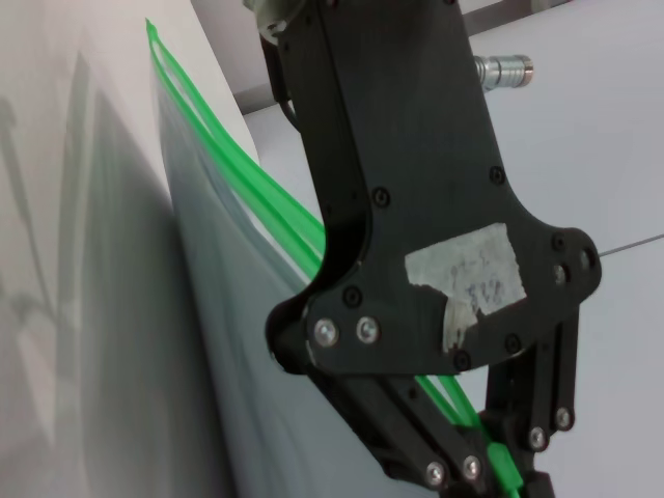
**distance camera point x=573, y=457
(Unit: inches) Round it.**
That's 18 in.

**For this image, determine the depth of point x=625, y=359. (Unit: inches) Round it.**
That's 20 in.

**Given point x=605, y=116 and point x=645, y=294, return the one closer to the camera.**
The closer one is point x=645, y=294.

**Please tell me whether point x=576, y=37 or point x=619, y=232 is farther from the camera.**
It would be point x=576, y=37.

**depth of point x=627, y=268
(Unit: inches) Round it.**
22 in from the camera.

**What is the Euclidean distance between point x=645, y=294 and point x=619, y=232, in inches? Round it.**
Best guess: 3 in.

**Give an estimate of the distance between point x=605, y=116 and point x=576, y=37. (Unit: inches) Round it.**
Somewhere around 6 in.

**How far is point x=573, y=457 located from point x=625, y=359, in inches? Round it.**
It's about 4 in.

